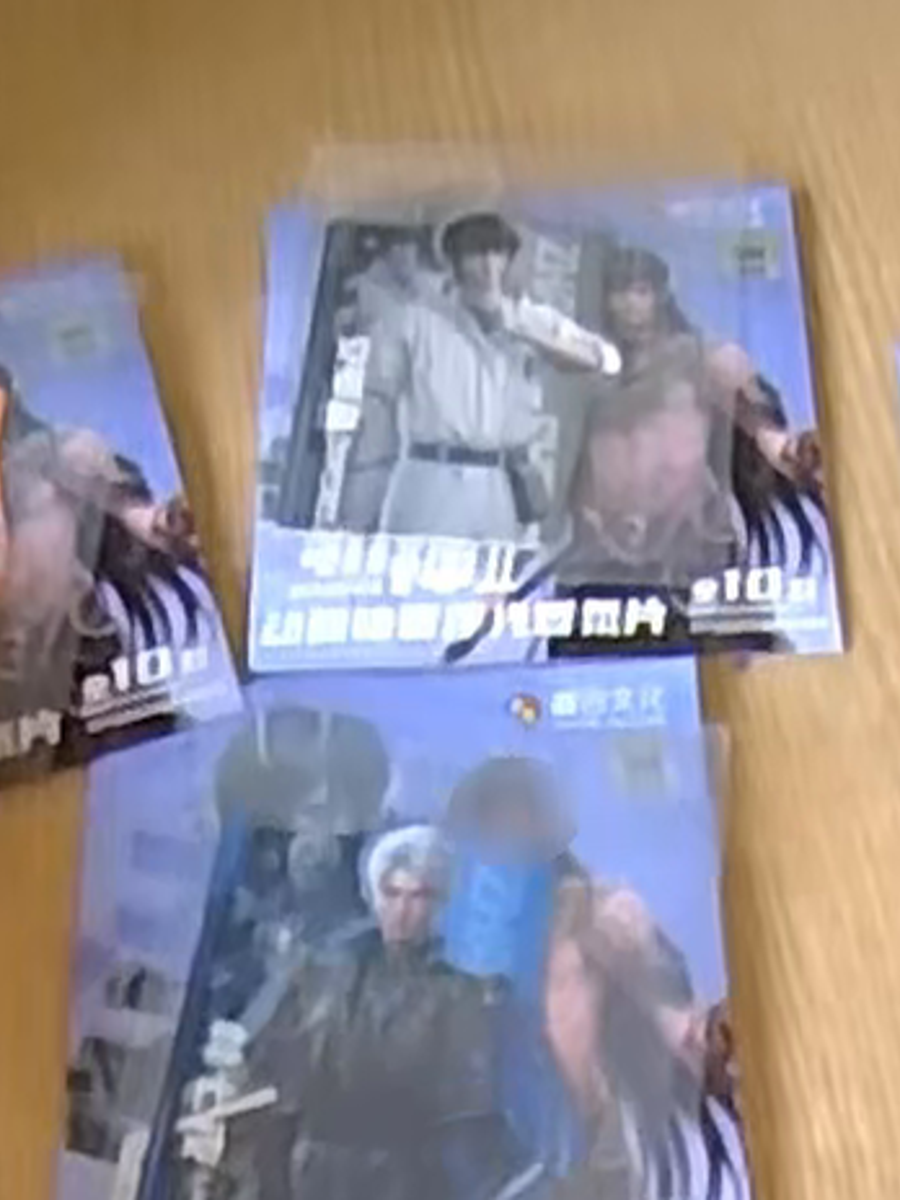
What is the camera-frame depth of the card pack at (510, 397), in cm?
46.9
